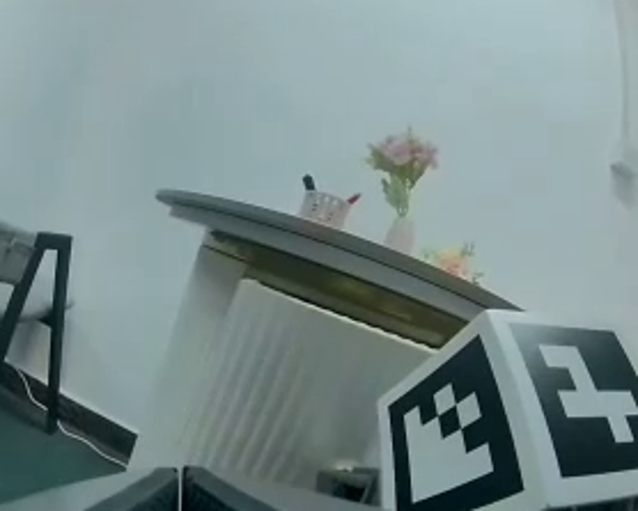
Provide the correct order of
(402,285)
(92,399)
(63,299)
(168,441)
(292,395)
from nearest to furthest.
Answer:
(292,395), (402,285), (168,441), (63,299), (92,399)

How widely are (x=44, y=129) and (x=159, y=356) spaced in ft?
2.772

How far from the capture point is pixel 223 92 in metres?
0.912

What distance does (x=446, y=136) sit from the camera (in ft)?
3.128

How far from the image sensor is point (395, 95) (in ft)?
3.108

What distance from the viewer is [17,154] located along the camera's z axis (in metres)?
0.853

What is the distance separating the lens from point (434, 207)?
942mm

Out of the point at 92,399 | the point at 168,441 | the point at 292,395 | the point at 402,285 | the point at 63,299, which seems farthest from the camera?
the point at 92,399

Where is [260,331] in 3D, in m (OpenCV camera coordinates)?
(-0.042, 0.056, 0.254)

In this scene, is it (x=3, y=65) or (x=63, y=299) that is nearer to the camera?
(x=63, y=299)

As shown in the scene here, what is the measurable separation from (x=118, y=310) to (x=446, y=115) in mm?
1053

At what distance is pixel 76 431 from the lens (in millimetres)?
817

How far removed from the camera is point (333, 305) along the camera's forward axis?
347mm

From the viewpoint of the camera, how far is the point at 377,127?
939mm

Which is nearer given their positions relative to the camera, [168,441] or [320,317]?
[320,317]

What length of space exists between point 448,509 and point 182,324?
16.49 inches

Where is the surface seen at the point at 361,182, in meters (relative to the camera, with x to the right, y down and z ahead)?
(0.110, -0.185, 0.926)

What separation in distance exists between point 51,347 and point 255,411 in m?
0.789

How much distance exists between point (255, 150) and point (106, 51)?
0.609 metres

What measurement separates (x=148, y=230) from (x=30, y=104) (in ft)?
2.186

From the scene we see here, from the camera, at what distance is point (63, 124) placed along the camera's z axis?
0.871m

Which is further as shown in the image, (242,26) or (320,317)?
(242,26)

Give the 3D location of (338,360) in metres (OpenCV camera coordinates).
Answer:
(0.016, 0.074, 0.249)
